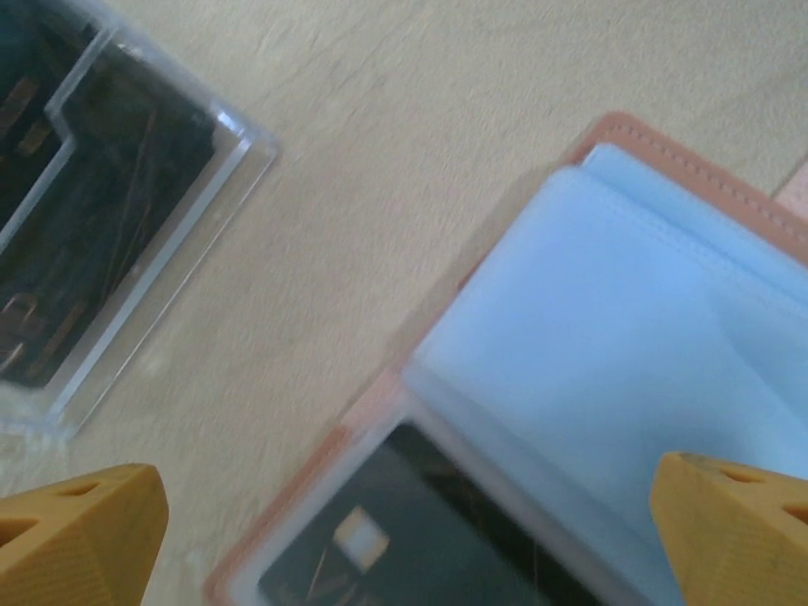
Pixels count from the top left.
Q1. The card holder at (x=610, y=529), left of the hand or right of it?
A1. right

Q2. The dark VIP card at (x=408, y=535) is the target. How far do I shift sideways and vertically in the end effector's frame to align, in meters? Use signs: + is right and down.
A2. 0.001, 0.023

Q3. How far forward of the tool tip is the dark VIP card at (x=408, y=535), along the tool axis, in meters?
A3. 0.006

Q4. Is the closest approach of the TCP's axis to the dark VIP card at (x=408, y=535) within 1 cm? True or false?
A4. false

